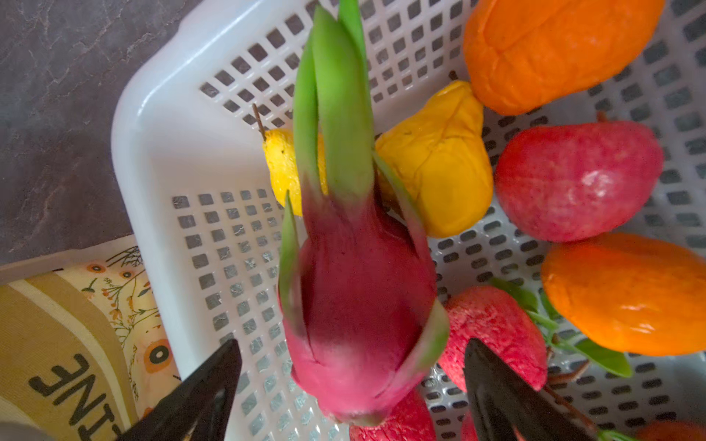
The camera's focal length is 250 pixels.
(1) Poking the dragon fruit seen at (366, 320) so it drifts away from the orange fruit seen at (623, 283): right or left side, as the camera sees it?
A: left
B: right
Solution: B
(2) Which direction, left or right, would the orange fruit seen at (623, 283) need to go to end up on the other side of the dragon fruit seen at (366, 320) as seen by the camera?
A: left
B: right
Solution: A
